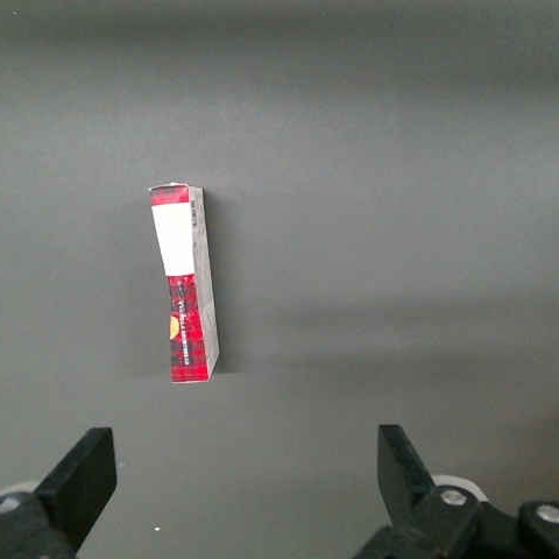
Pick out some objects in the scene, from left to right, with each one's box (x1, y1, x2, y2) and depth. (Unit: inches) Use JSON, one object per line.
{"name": "red and white box", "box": [149, 183, 219, 383], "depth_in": 17.1}
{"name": "white plastic object", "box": [432, 475, 489, 502], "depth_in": 23.1}

